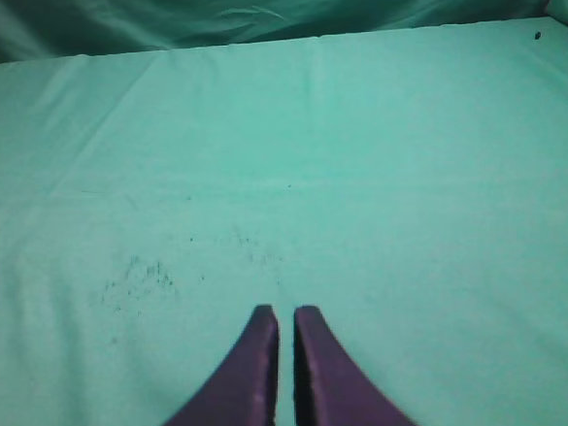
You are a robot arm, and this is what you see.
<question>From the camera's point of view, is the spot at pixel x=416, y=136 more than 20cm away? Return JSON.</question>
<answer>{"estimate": true}</answer>
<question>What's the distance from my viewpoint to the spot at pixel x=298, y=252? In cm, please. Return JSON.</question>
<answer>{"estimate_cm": 32.8}</answer>
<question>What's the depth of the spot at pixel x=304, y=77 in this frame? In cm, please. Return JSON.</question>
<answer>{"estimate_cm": 54.5}</answer>
